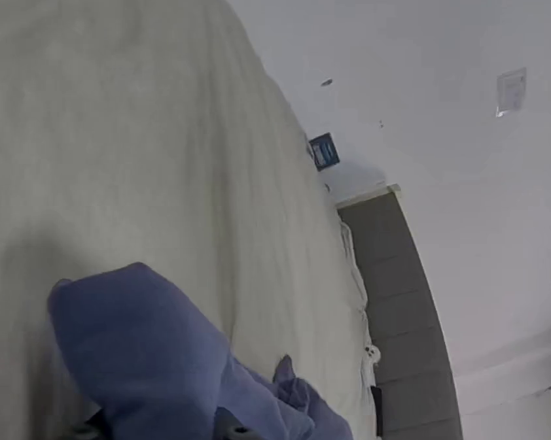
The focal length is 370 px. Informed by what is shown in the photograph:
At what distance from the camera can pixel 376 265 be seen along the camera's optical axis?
1.442 meters

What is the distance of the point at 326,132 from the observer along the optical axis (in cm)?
149.7

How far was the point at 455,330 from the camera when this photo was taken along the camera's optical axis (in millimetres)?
3101

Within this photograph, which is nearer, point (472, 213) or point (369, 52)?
point (369, 52)

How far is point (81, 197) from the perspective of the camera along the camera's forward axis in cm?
18.3

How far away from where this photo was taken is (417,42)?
1.227 metres

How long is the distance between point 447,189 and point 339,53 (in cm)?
99.0

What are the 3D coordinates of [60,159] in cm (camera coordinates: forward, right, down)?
(17.5, -11.4, -3.5)

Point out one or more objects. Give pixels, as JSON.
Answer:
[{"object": "blue shirt", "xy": [150, 398]}]

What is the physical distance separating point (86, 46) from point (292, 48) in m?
1.081

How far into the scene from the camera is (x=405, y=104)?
4.712ft

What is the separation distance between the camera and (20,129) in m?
0.150

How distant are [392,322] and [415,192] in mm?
801

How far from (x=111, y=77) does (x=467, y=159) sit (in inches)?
71.65

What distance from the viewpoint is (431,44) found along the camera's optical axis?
1.233 meters

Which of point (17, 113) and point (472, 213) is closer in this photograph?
point (17, 113)

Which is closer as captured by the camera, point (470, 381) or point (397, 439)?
point (397, 439)

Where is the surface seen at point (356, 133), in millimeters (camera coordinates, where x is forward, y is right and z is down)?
(1524, 348, -354)
